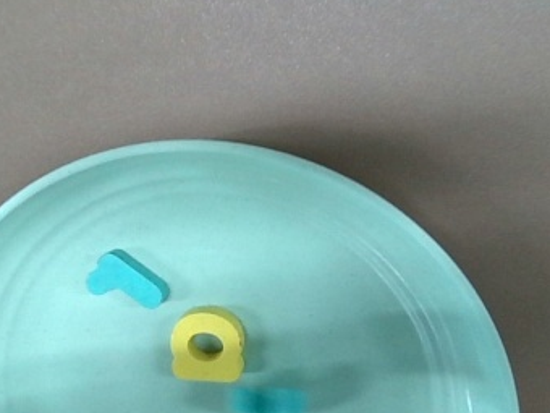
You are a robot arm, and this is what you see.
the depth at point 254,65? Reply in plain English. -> Point 254,65 appears at a camera distance of 197 millimetres.
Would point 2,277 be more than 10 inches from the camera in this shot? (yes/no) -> no
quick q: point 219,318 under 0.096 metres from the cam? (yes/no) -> no
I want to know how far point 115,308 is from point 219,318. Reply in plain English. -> The distance of point 115,308 from point 219,318 is about 36 millimetres.
